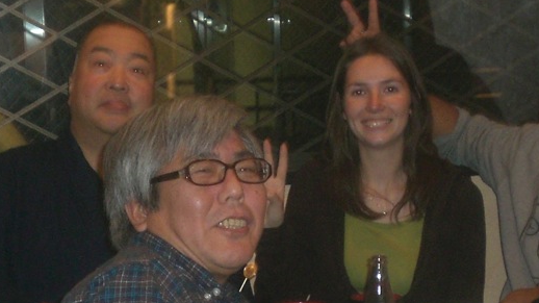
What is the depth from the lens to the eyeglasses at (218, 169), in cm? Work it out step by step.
Edge pixels: (153, 177), (272, 171)
True span parallel to the image plane: about 16.9 cm
Span in the image = sqrt((272 - 153)^2 + (177 - 171)^2) = 119 px
Focal length: about 1900 px
Distance = focal length * true span / span in the image = 1900 * 16.9 / 119 = 269.8 cm
